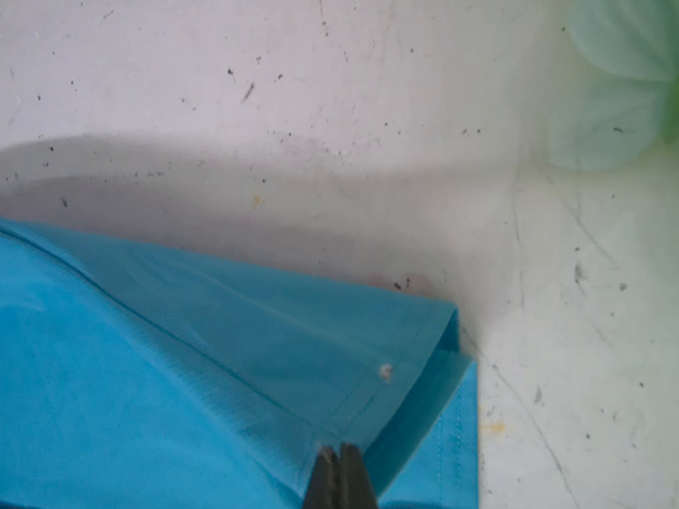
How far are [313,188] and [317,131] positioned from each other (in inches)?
1.03

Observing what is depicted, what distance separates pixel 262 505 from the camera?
0.218 meters

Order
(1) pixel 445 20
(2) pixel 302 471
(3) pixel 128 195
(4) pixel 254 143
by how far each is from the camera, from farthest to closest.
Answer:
1. (3) pixel 128 195
2. (4) pixel 254 143
3. (1) pixel 445 20
4. (2) pixel 302 471

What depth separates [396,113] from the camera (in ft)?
0.587

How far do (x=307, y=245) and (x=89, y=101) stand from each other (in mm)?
151

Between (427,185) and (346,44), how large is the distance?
0.240ft

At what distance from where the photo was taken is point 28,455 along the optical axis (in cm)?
26.2

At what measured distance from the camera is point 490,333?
17.9 centimetres

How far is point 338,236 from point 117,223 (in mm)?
132

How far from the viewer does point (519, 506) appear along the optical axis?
185 mm

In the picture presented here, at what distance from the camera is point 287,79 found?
19.0 cm

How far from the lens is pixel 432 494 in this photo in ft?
0.629

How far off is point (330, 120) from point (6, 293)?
0.724 ft

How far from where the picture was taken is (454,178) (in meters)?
0.176

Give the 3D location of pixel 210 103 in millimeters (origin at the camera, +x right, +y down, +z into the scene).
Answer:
(-68, -74, 202)

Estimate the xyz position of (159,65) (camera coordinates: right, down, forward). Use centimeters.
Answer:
(-9.7, -9.5, 20.7)

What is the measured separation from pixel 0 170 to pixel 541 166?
12.20 inches

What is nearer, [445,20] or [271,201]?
[445,20]

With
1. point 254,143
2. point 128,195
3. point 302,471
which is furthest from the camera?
point 128,195

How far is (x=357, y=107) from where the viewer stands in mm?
183

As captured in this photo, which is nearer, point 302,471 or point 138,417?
point 302,471

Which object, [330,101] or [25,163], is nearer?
[330,101]

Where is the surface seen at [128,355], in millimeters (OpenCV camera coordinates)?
(-124, 56, 231)
